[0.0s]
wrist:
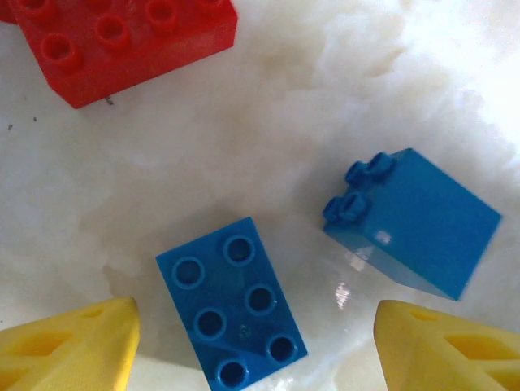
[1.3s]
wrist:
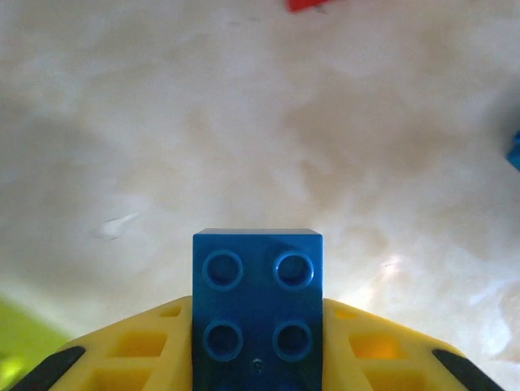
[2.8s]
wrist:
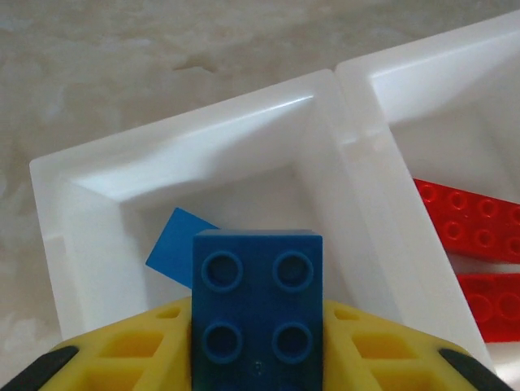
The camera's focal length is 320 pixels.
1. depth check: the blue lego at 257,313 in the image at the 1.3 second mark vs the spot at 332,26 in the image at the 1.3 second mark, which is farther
The spot at 332,26 in the image at the 1.3 second mark.
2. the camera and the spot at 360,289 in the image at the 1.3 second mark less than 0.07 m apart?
No.
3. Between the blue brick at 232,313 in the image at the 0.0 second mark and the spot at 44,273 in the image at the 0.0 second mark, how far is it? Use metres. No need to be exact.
Roughly 0.07 m.
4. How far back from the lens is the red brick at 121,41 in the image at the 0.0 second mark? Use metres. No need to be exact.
Roughly 0.09 m.
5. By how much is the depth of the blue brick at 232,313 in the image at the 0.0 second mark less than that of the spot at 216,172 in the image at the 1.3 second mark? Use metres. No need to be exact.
0.02 m.
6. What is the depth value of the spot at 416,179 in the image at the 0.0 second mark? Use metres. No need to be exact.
Roughly 0.10 m.
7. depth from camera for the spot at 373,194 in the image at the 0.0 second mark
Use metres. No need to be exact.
Roughly 0.10 m.
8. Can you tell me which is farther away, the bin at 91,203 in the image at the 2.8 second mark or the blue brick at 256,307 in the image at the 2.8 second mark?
The bin.
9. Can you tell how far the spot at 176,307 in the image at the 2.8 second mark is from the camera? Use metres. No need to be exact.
Roughly 0.08 m.
